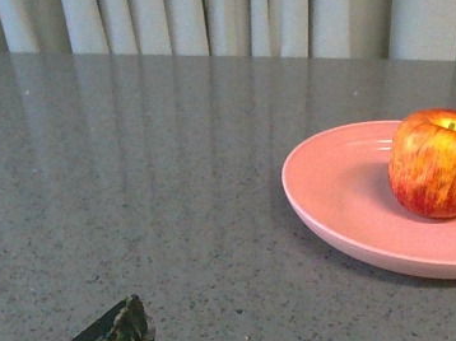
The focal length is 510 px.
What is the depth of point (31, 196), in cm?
36.8
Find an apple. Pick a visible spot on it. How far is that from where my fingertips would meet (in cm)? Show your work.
Where the fingertips would meet: pixel (350, 302), depth: about 10.2 cm
Apple: pixel (445, 164), depth: about 29.9 cm
Forward = object depth - fingertip depth = 29.9 - 10.2 = 19.7 cm
Right of the fingertips: about 7.3 cm
Down from the fingertips: about -4.0 cm
Straight-line distance = sqrt(forward^2 + right^2 + down^2) = sqrt(19.7^2 + 7.3^2 + (-4.0)^2) = 21.4 cm
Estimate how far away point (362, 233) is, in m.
0.324
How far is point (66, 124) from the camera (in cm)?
49.2
